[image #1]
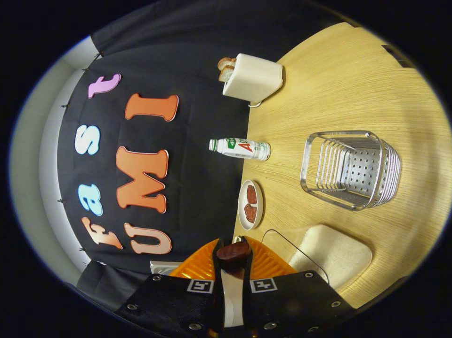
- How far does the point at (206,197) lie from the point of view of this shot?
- It's roughly 793 mm from the lens.
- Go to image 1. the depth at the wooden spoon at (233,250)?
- It's 99 mm away.
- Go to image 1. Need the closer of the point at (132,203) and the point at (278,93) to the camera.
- The point at (278,93).
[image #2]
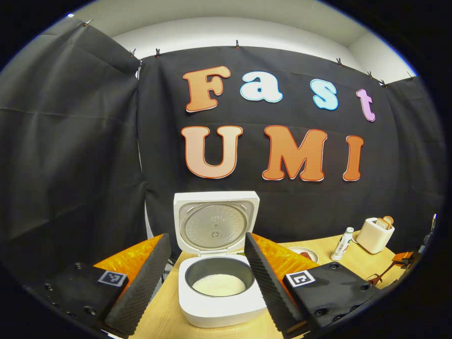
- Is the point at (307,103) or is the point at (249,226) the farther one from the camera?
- The more distant is the point at (307,103).
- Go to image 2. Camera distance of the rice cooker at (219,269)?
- It's roughly 472 mm from the lens.
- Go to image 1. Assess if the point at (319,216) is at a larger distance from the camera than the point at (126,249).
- nope
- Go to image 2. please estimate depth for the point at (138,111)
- I'd estimate 814 mm.
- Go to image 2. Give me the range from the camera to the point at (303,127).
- Roughly 764 mm.
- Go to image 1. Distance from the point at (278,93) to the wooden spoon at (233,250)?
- About 461 mm, straight-line.
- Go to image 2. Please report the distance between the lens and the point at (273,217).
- Looks like 835 mm.
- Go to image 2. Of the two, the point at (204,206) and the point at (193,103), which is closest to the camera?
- The point at (204,206), I think.
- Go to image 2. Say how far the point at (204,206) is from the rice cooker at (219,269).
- Roughly 310 mm.
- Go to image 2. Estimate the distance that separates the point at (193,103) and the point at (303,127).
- About 619 mm.
